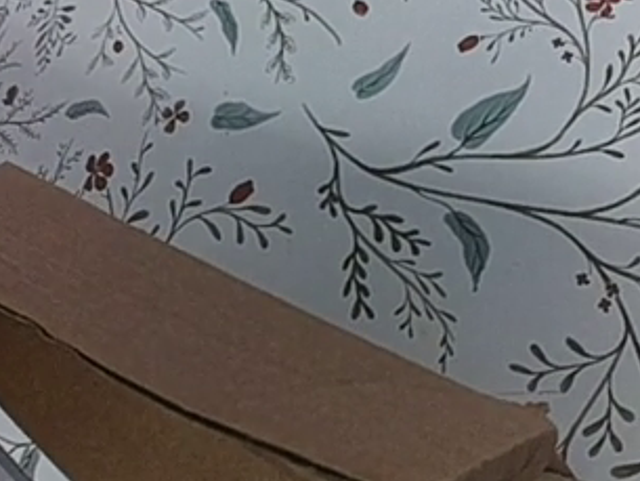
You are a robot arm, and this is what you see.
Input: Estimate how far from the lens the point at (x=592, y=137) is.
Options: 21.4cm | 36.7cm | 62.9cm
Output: 21.4cm
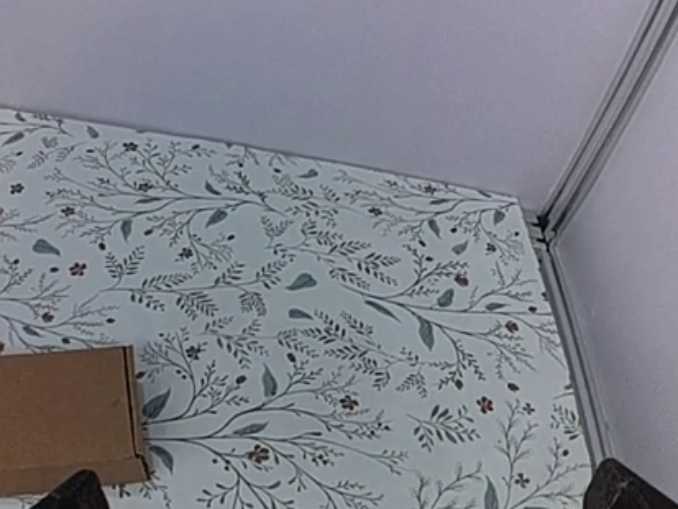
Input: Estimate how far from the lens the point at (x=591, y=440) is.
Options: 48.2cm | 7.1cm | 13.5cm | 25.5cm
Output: 48.2cm
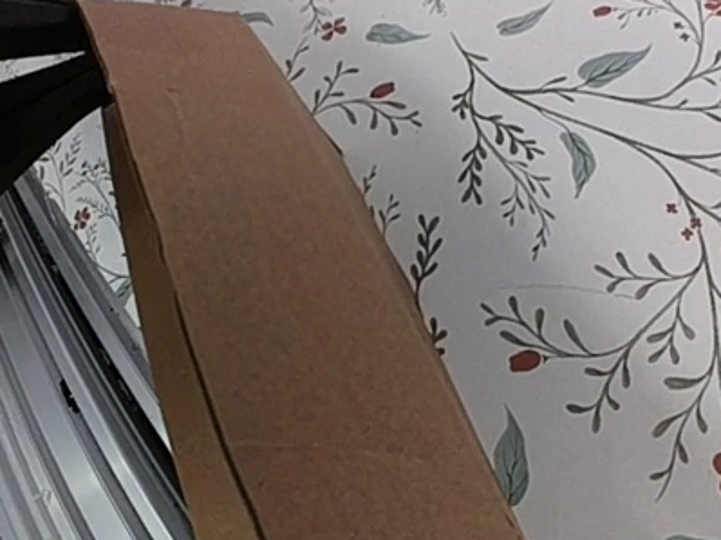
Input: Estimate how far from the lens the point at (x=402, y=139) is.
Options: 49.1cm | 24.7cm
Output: 24.7cm
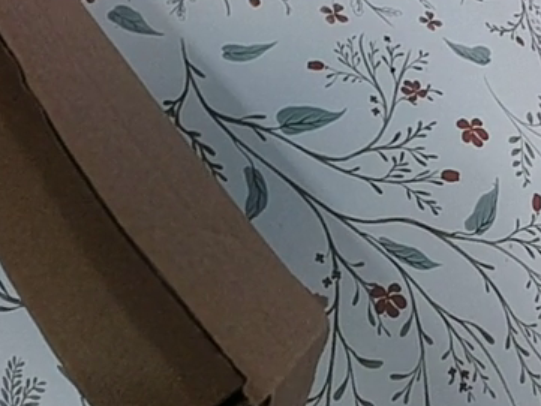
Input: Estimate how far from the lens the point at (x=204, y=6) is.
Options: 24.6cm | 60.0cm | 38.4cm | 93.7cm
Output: 24.6cm
